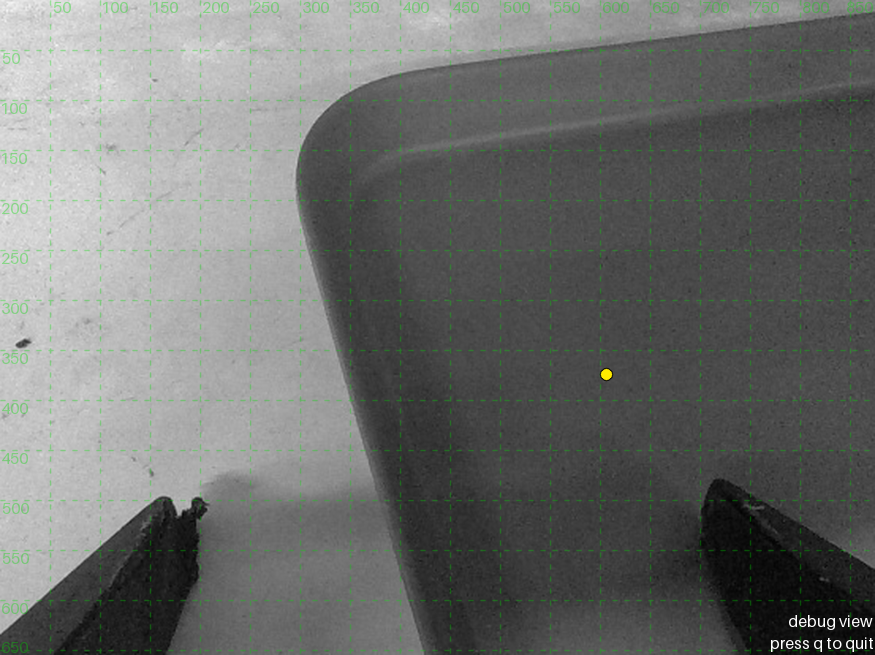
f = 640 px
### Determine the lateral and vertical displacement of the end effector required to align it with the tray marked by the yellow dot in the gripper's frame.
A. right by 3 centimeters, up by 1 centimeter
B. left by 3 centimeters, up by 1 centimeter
A.

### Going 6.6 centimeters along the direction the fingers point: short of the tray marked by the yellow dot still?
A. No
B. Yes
A.

